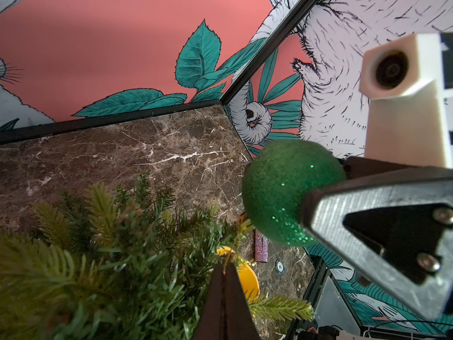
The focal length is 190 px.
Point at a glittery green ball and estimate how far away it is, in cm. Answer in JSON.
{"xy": [294, 167], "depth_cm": 8.9}
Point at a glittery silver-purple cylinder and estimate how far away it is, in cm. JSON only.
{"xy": [262, 259], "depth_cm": 55.9}
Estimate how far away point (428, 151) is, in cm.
10.7
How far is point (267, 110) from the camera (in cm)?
73.7
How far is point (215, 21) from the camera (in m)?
0.450
